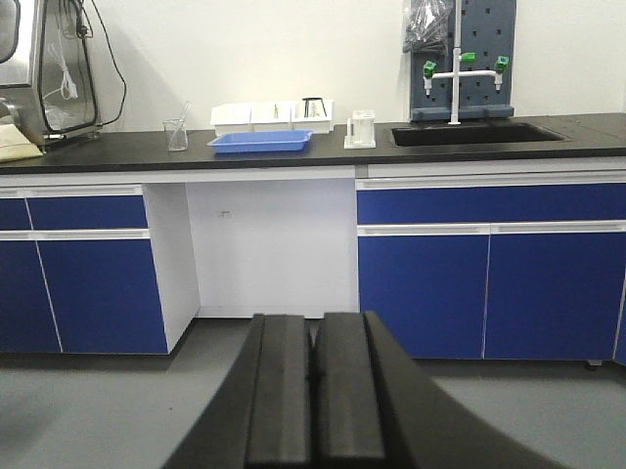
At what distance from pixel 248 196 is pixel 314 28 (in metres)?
0.747

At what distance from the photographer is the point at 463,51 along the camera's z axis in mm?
1906

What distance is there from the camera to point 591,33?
1.862 m

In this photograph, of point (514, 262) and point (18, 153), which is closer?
point (514, 262)

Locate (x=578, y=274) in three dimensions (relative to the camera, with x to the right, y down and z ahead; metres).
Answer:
(0.782, 0.153, 1.434)

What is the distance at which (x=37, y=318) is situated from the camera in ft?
5.587

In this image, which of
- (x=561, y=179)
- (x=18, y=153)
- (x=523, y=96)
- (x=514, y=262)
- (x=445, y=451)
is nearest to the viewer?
(x=445, y=451)

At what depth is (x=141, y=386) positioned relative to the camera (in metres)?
1.661

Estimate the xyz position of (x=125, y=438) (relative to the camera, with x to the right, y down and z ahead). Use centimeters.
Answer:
(-54.5, 63.3, 143.1)

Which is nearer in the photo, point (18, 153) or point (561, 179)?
point (561, 179)

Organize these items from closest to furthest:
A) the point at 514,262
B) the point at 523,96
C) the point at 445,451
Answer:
the point at 445,451 → the point at 514,262 → the point at 523,96

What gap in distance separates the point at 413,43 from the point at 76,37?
132.1cm

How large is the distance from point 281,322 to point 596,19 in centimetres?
219.5

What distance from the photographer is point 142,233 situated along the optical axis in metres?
1.555

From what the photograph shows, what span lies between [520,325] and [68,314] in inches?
58.78

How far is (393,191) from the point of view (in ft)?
4.659

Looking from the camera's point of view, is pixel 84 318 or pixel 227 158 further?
pixel 84 318

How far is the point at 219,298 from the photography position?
2.002 m

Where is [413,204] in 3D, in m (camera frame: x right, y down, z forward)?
(0.298, -0.051, 1.426)

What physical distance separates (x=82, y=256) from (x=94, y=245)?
0.061m

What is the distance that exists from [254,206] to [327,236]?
0.302 metres

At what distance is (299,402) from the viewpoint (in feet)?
0.270

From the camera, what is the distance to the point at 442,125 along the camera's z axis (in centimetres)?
187.4
